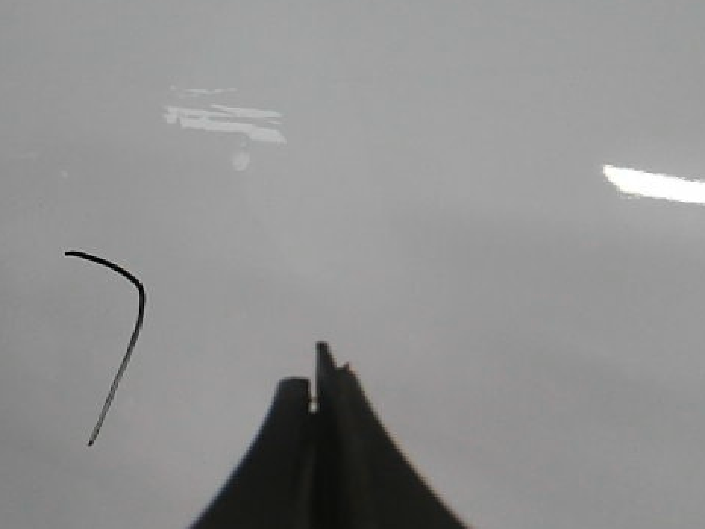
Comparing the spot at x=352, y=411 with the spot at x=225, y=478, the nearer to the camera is the spot at x=352, y=411.
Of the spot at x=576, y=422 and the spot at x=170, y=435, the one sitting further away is the spot at x=170, y=435.
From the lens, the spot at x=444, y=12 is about 35.1 centimeters away.
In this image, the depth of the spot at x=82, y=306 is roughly 44.1 centimeters.
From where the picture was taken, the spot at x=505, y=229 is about 34.4 centimeters away.
